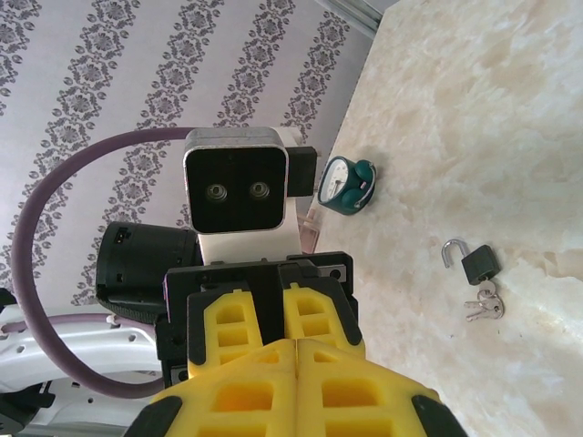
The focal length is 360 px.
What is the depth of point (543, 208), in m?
0.319
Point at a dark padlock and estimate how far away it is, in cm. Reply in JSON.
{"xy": [480, 264], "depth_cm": 34.3}
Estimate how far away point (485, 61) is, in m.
0.443
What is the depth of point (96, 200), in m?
0.682
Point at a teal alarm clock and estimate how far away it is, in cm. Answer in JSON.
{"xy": [347, 186], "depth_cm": 54.4}
